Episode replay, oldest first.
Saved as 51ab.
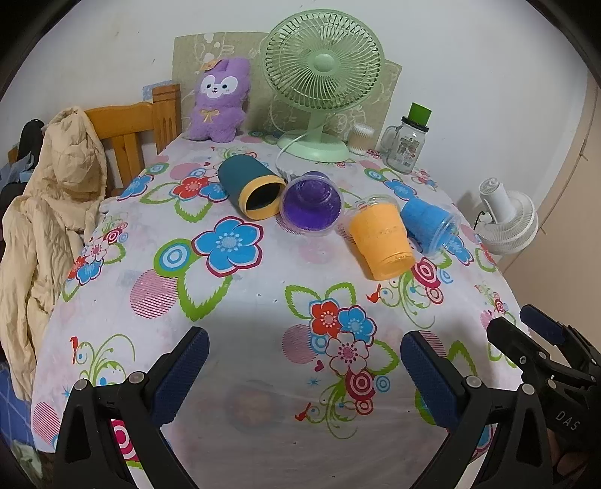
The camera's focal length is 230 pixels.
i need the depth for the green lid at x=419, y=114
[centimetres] about 41cm
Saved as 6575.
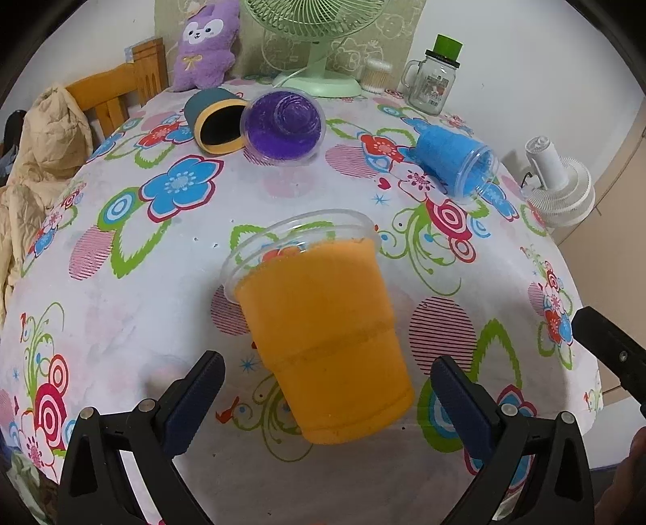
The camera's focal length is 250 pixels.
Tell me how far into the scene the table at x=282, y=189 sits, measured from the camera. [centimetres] about 20cm
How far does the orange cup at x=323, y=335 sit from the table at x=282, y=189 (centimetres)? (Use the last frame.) about 16cm
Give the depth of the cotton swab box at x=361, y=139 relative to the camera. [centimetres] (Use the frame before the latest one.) about 52cm
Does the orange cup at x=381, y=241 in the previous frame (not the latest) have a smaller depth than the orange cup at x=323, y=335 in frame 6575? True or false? false
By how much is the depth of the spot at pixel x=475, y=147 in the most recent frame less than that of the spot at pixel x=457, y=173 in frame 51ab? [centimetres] 49cm
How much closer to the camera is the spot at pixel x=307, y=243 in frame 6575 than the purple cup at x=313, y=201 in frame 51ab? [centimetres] 25cm
